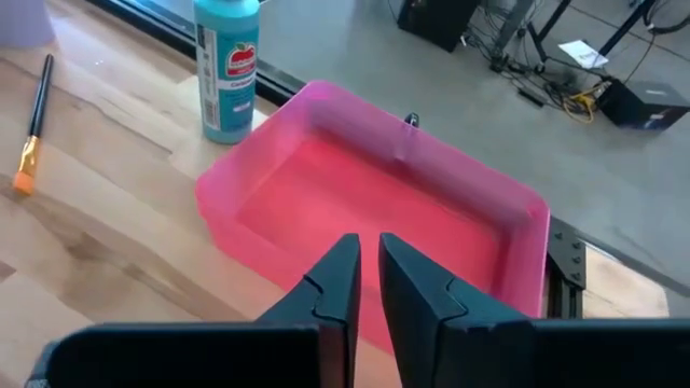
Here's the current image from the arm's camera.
how far is the hand from the orange-tipped brush seen at (23, 183) at the finger tips
Approximately 12.2 inches.
Aligning with the blue bottle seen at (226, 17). Lateral correction? Vertical correction?
Left by 3.8 inches, up by 3.3 inches.
For this frame, decide whether the end effector is aligned with the pink tray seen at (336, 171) to within 1 inch. Reply YES or NO.
NO.
Please tell me the depth of the blue bottle as seen from the camera.
Approximately 10.1 inches.
How deep is the pink tray relative to the fingertips, in the gripper's pointing direction?
Approximately 10.0 inches.
